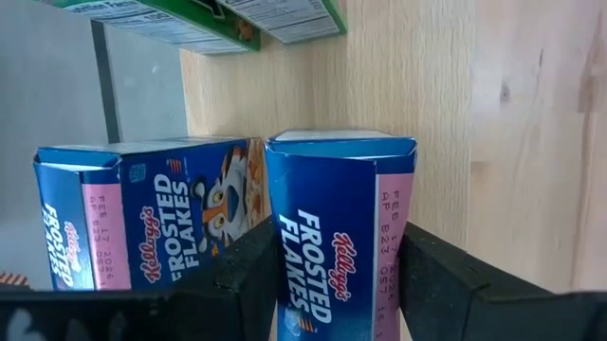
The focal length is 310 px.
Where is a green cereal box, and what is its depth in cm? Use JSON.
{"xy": [199, 26], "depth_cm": 15.0}
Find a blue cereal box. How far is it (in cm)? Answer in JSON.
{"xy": [150, 203], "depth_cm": 12.1}
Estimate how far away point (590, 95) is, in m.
0.282
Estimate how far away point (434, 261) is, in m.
0.072
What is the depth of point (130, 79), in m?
1.410
